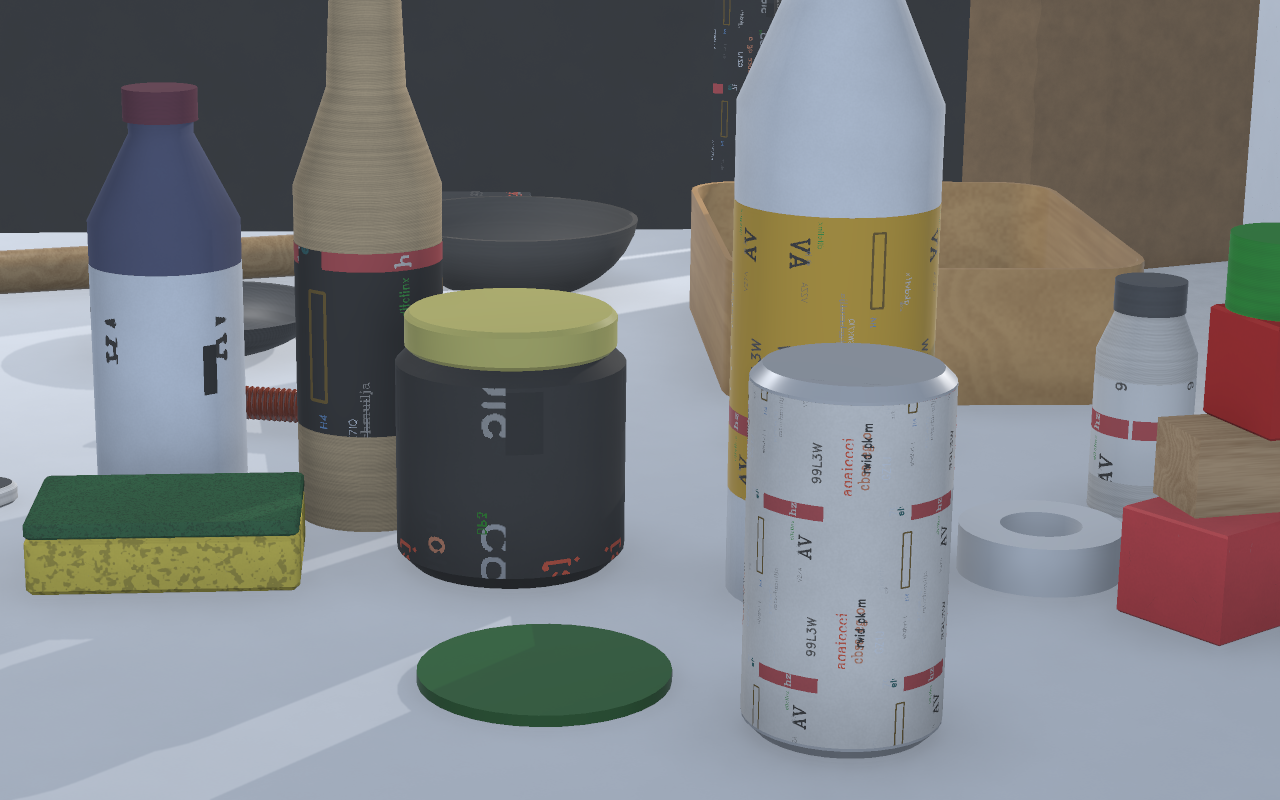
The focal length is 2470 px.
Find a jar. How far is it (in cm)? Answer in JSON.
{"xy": [510, 437], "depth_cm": 91.7}
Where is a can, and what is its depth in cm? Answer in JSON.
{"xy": [847, 547], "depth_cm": 76.3}
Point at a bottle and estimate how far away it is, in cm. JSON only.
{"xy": [1138, 386], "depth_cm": 102.0}
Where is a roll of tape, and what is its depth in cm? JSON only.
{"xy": [1039, 548], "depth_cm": 93.4}
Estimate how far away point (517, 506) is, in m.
0.924
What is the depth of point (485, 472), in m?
0.921
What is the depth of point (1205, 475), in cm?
89.4
